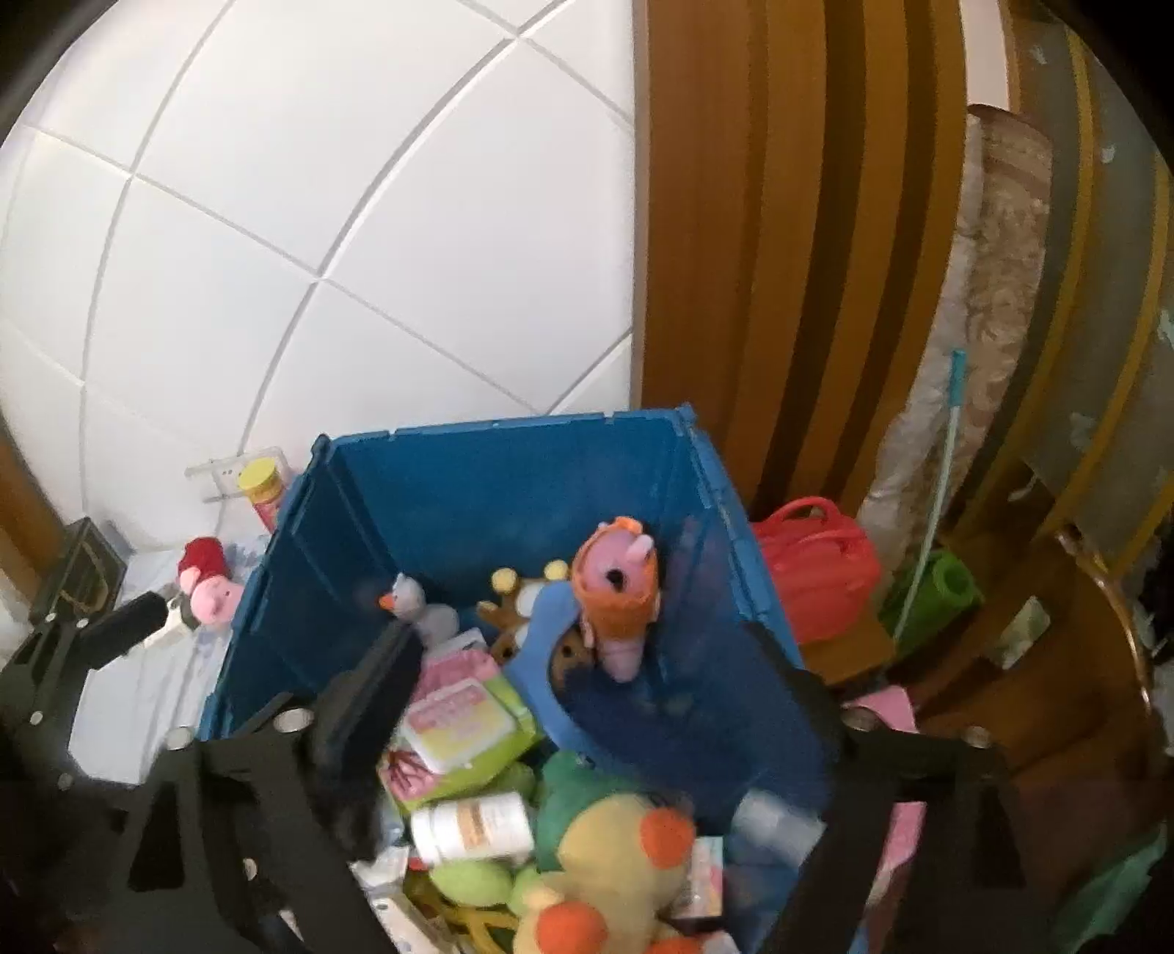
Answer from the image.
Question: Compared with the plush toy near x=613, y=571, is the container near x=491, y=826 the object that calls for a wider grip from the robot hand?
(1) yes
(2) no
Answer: 2

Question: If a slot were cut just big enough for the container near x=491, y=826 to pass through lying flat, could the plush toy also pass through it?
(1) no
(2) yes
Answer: 1

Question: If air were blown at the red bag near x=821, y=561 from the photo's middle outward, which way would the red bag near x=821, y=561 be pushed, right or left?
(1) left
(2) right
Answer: 2

